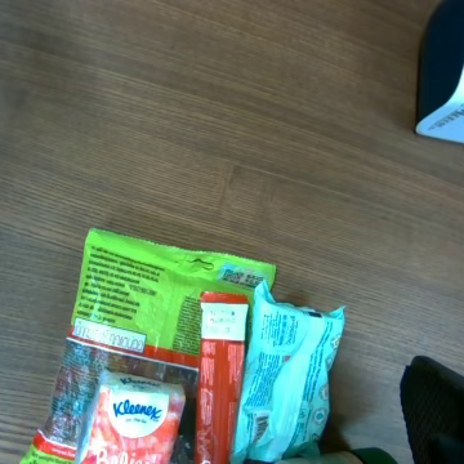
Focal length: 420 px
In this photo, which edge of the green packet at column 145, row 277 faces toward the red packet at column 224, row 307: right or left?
Right
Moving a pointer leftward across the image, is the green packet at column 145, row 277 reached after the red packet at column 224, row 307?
Yes
